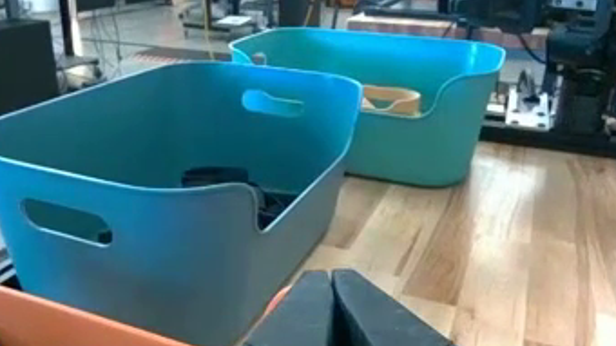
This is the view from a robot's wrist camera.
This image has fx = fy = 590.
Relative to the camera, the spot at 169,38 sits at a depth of 5.61 m.
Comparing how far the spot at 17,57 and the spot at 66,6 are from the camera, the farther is the spot at 66,6.
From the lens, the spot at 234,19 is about 6.13 m away.
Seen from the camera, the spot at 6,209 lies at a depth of 0.31 m.
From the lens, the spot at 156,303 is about 0.31 m away.
